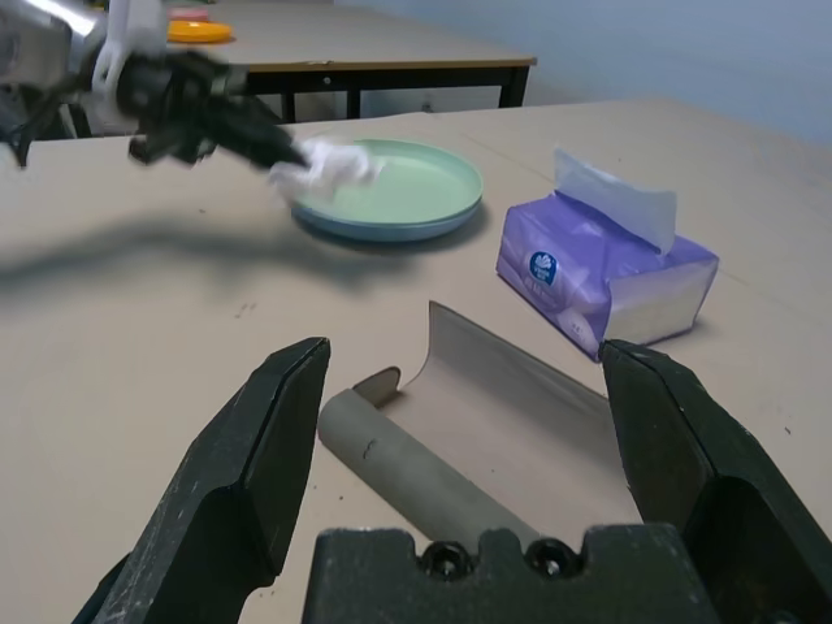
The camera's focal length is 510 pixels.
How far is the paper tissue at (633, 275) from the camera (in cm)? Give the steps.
Physical size ≈ 14.0 cm
Opposite edges: (537, 200), (692, 322)
Apparent size = √((692 - 537)² + (322 - 200)²) = 197 px
Distance from the camera = focal length × physical size / apparent size = 510 × 14.0 / 197 = 36.2 cm
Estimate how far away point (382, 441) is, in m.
0.23
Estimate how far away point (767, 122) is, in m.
1.24
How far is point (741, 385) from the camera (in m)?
0.33
